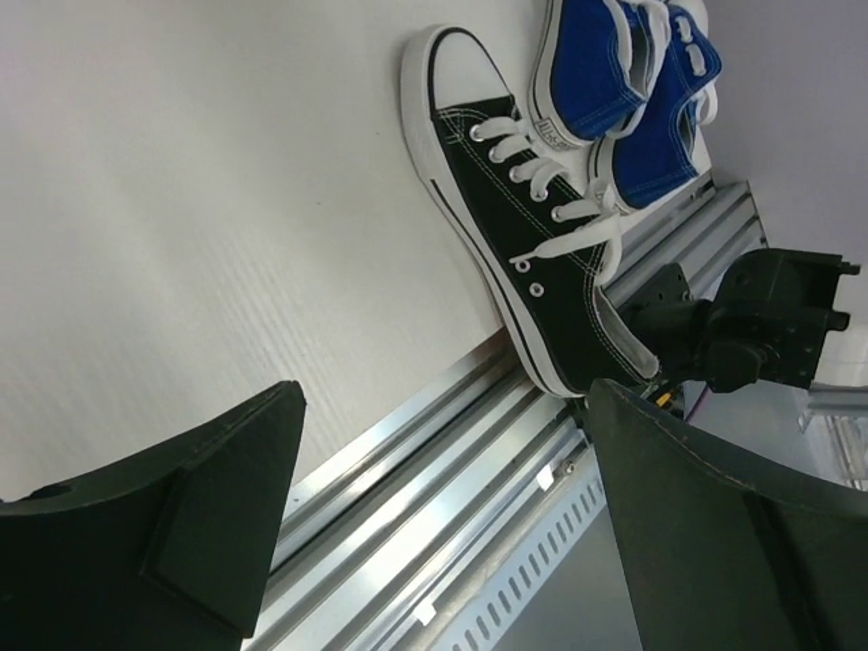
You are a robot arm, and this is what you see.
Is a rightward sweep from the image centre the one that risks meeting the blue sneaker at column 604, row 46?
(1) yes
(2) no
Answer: (1)
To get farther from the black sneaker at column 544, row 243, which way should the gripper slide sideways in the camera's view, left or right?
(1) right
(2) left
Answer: (2)
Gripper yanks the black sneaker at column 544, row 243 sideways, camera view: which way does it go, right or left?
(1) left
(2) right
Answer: (1)
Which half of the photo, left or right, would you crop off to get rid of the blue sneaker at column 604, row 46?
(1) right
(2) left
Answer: (1)
